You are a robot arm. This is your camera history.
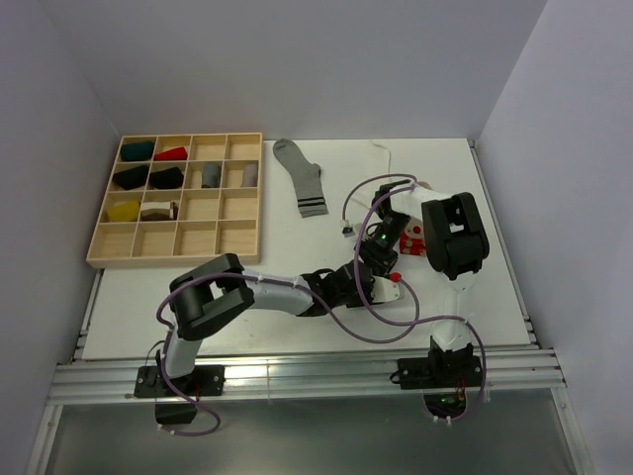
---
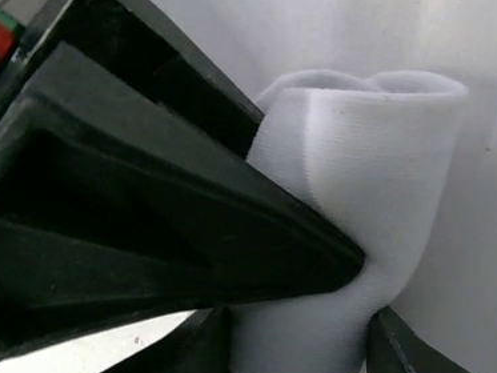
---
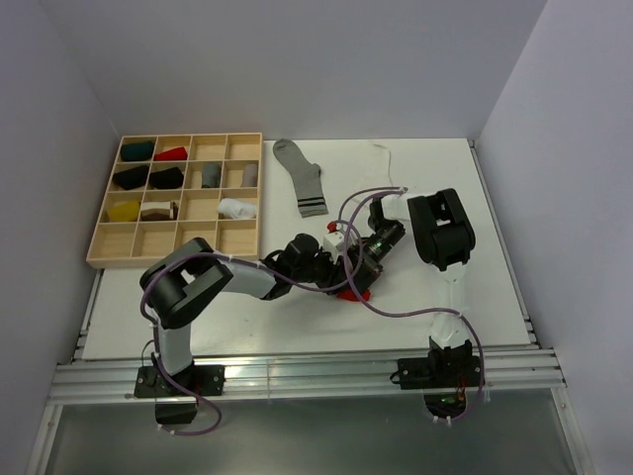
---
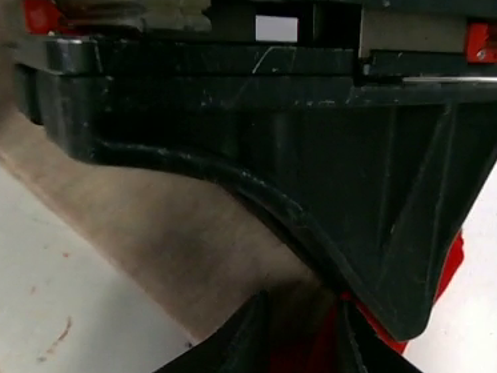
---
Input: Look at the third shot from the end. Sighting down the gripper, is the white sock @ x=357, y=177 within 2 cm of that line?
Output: no
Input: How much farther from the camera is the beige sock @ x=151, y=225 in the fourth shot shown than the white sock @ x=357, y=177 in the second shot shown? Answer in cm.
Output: 4.3
